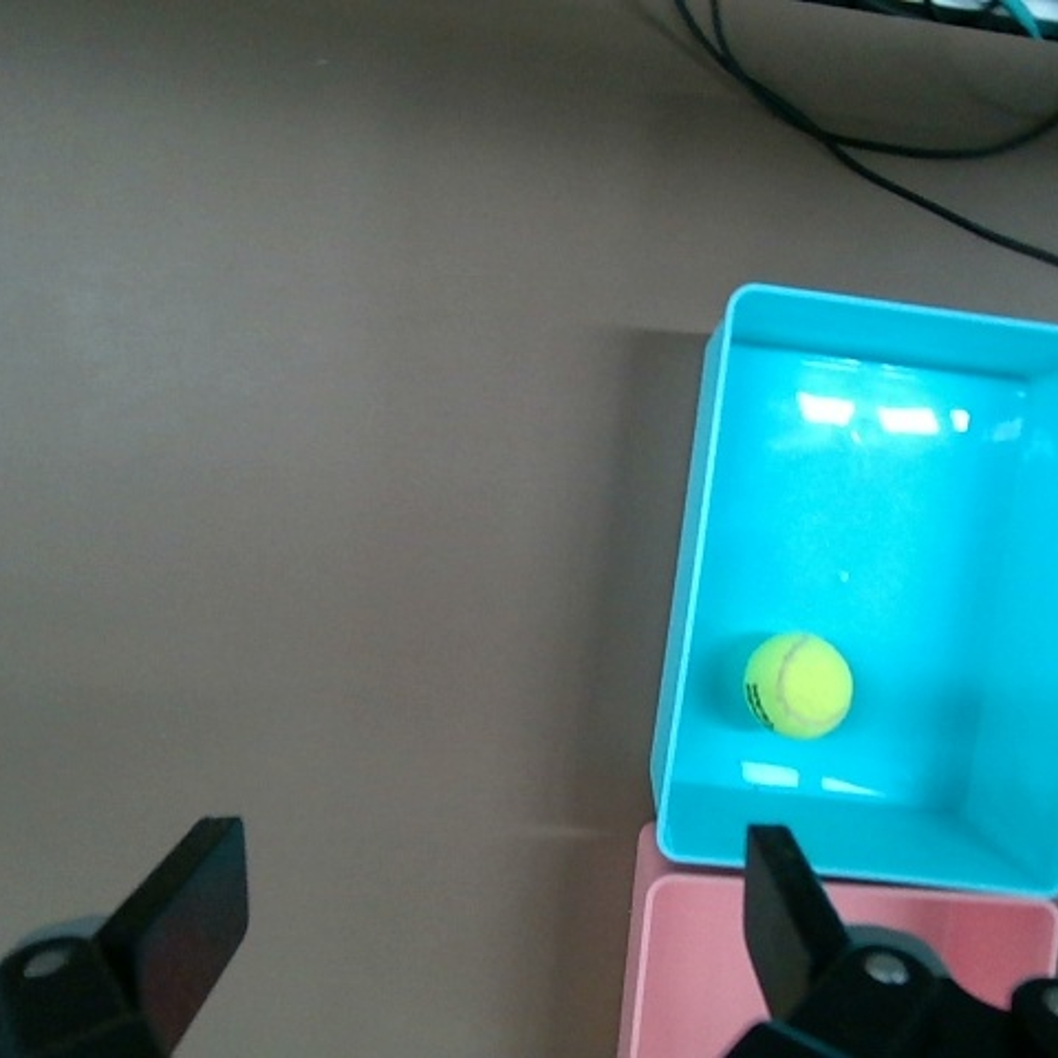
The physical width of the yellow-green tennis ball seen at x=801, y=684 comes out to 7 cm.
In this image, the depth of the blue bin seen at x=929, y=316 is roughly 46 cm.
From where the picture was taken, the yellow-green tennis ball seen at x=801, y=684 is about 51 cm away.
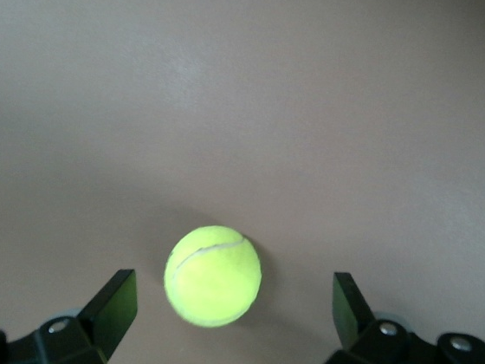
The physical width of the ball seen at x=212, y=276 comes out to 7 cm.
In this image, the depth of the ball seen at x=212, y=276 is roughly 21 cm.
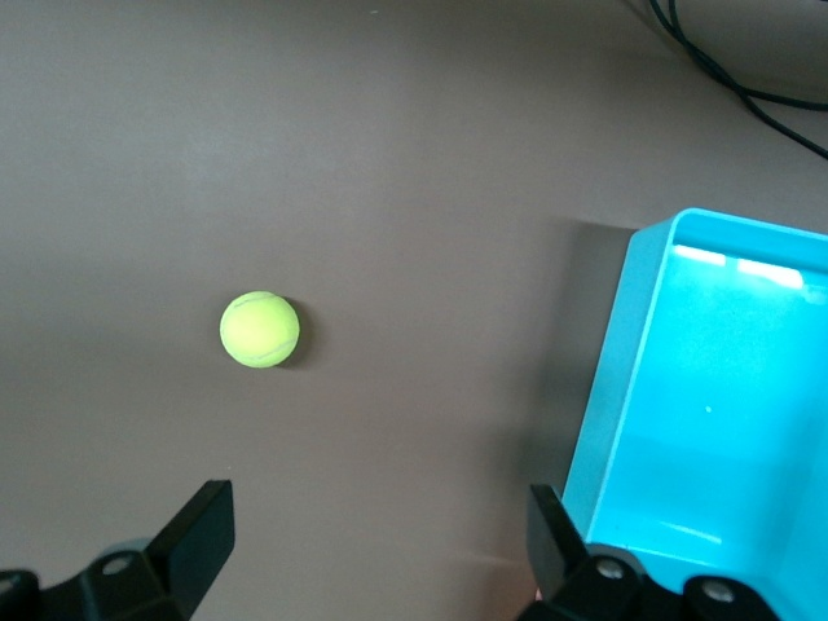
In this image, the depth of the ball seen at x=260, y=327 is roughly 41 cm.
